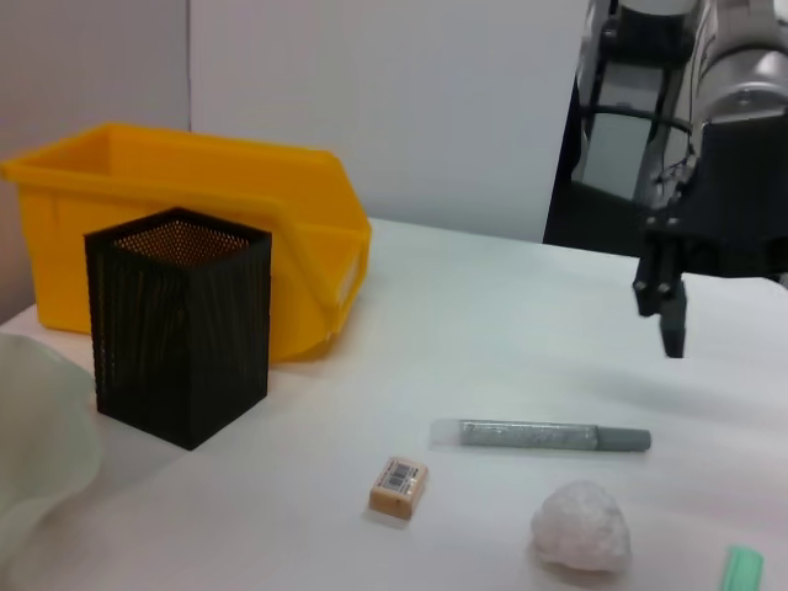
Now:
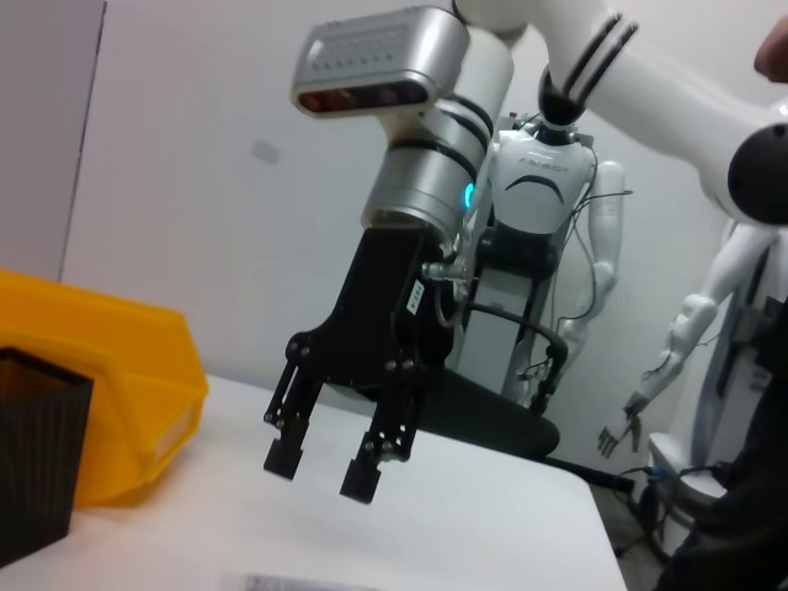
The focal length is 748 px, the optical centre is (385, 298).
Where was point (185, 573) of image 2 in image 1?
[392, 423]
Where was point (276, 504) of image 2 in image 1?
[462, 344]
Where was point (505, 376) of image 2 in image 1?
[636, 181]
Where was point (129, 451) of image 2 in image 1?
[314, 304]
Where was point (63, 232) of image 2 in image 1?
[183, 77]
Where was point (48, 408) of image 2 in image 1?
[233, 269]
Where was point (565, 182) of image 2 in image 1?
out of view
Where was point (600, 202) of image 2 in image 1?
out of view
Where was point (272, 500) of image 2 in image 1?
[457, 340]
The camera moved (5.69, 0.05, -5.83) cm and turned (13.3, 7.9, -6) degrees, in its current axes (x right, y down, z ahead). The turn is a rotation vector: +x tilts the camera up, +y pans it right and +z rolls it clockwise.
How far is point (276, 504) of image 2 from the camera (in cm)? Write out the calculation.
Same point in image 1: (462, 344)
Lens distortion: small
Without the rotation = (462, 344) rotated by (-13.3, -7.9, 6) degrees = (345, 526)
Parallax in x = 345 - 276 = 69 px
Pixels from centre = 345 - 385 = -40 px
Depth = (focal length * move right - pixels from centre * move ahead) / parallax = (748 * 5.69 - (-40) * (-5.83)) / 69 = (4256.12 - 233.2) / 69 = 4022.92 / 69 = 58.3 cm
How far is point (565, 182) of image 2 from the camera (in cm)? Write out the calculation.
Same point in image 1: out of view, so can't triangulate
Depth by eye ≈ 234.3 cm
